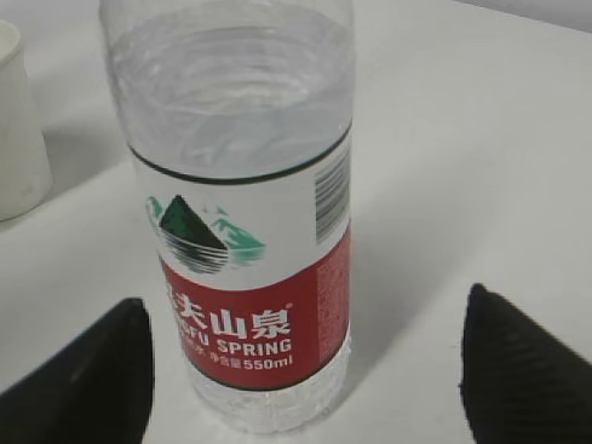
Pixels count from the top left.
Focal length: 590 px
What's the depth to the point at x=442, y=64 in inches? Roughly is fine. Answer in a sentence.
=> The depth of the point at x=442, y=64 is 18in.
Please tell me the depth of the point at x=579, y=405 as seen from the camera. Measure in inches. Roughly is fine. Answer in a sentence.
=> From the viewpoint of this photo, the point at x=579, y=405 is 3in away.
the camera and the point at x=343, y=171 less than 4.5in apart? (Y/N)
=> N
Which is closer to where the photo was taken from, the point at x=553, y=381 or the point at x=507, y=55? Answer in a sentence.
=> Of the point at x=553, y=381 and the point at x=507, y=55, the lower depth value goes to the point at x=553, y=381.
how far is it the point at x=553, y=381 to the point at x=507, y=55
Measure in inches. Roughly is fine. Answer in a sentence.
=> Measured in 3D, the distance from the point at x=553, y=381 to the point at x=507, y=55 is 17in.
